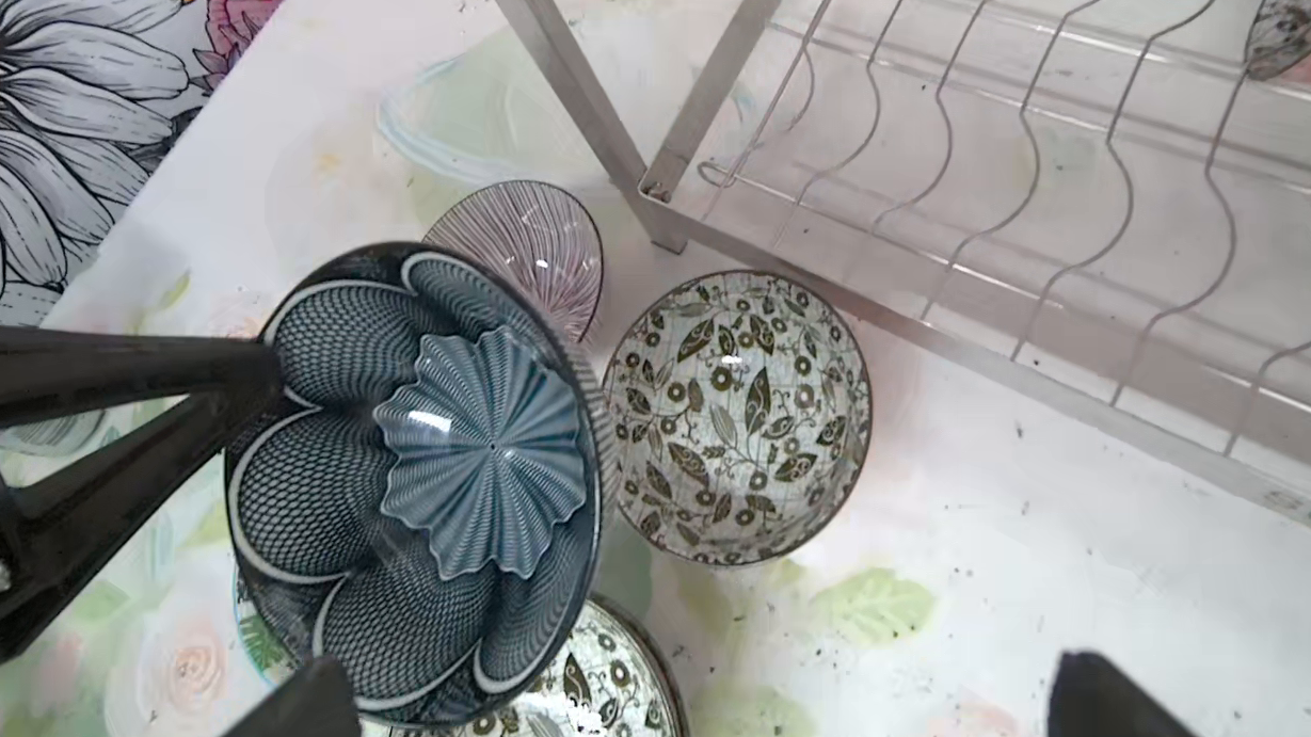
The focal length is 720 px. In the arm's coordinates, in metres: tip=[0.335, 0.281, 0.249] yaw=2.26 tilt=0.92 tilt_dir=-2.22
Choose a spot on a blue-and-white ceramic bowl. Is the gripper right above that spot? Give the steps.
Blue-and-white ceramic bowl: pixel (413, 485)
Where the gripper would land: (861, 647)
Offset right in the image: about -0.122 m
Offset up in the image: about 0.047 m
Image right, in the arm's axes = (cos(yaw), sin(yaw)) = (cos(2.26), sin(2.26)) = (-0.636, 0.772)
Image up, in the arm's axes = (-sin(yaw), cos(yaw)) = (-0.772, -0.636)
Move = offset right * image right + offset up * image up = -0.122 * (-0.636, 0.772) + 0.047 * (-0.772, -0.636) = (0.041, -0.124) m
Target = tip + move = (0.335, 0.281) + (0.041, -0.124) = (0.376, 0.157) m
Length of the move = sqrt(0.041^2 + (-0.124)^2) = 0.131 m
Lined up (within 0.02 m)? 0.131 >= 0.02, so no
